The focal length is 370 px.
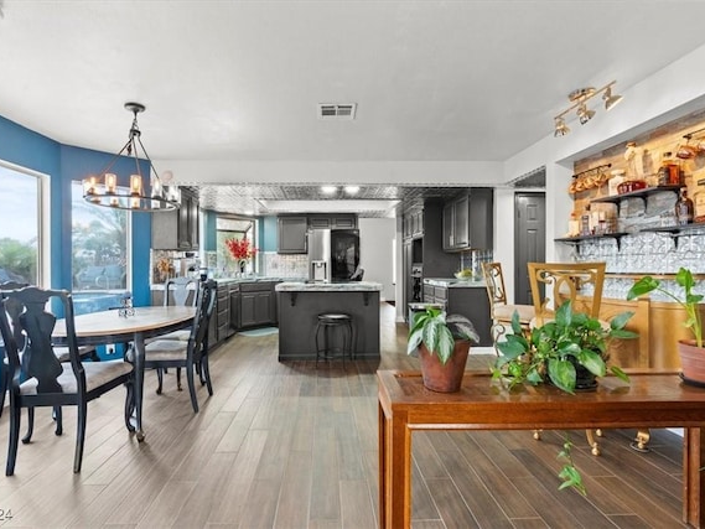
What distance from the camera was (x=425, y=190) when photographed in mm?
5199

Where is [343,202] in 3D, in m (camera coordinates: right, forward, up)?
(-0.17, 7.15, 1.19)

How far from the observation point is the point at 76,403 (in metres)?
2.12

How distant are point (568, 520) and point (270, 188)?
447 centimetres

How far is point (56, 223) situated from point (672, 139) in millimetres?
5673

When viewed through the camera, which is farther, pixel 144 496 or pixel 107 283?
pixel 107 283

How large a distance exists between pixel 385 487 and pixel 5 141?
4186 millimetres

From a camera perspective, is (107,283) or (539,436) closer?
(539,436)

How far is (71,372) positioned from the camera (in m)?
2.33

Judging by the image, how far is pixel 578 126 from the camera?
3542 mm

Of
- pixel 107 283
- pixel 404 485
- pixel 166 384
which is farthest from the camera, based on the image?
pixel 107 283

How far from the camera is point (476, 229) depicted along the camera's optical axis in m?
5.24

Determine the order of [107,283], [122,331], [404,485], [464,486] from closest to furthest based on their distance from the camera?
[404,485]
[464,486]
[122,331]
[107,283]

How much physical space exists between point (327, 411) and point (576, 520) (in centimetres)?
174

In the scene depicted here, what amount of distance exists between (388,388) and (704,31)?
2.75 metres

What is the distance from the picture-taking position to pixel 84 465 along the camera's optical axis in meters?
2.15

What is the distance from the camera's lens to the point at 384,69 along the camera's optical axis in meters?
2.55

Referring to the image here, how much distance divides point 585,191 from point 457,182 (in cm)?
147

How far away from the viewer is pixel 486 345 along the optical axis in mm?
5193

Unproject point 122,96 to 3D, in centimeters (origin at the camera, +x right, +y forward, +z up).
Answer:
(-179, 285, 131)

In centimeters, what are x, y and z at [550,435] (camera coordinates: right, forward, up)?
(138, 267, -119)

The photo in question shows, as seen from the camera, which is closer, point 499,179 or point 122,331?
point 122,331

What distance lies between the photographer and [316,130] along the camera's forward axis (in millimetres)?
3681
